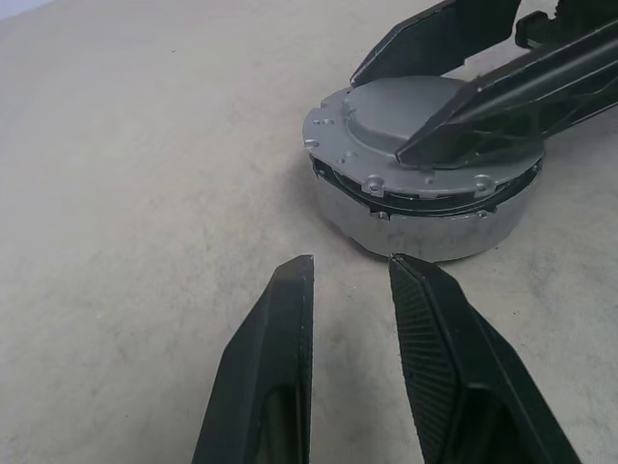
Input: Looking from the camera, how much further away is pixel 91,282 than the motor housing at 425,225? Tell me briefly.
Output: 36 mm behind.
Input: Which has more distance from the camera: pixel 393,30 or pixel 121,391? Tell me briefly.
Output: It would be pixel 393,30.
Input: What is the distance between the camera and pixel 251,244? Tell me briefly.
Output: About 158 mm from the camera.
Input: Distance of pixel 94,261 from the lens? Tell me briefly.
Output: Around 163 mm.
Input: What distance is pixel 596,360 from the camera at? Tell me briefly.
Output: 115 mm, roughly.
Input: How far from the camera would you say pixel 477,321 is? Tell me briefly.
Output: The depth is 67 mm.
